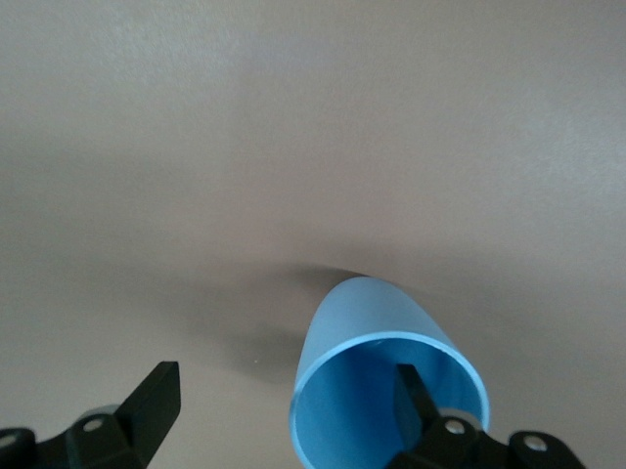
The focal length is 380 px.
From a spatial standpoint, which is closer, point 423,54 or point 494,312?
point 423,54

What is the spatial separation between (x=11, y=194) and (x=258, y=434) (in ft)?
0.752

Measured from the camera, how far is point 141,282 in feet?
0.811

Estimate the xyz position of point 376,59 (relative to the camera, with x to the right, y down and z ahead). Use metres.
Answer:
(0.035, -0.101, 0.215)

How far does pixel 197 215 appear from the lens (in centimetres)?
23.7

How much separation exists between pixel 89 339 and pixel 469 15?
0.314 m

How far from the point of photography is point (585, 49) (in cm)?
21.2

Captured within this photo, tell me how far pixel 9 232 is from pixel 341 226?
0.701ft

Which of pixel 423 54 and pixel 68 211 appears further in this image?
pixel 68 211

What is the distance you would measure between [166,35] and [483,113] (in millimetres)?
189

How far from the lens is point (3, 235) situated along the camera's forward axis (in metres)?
0.242

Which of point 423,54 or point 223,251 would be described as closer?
point 423,54

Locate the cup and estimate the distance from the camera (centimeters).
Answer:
(367, 323), 15.4 centimeters

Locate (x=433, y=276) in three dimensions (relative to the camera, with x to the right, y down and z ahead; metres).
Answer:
(0.076, 0.026, 0.243)

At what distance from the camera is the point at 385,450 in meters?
0.178

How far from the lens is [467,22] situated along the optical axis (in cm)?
21.1

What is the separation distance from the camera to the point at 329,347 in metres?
0.144

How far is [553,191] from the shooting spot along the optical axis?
9.05 inches
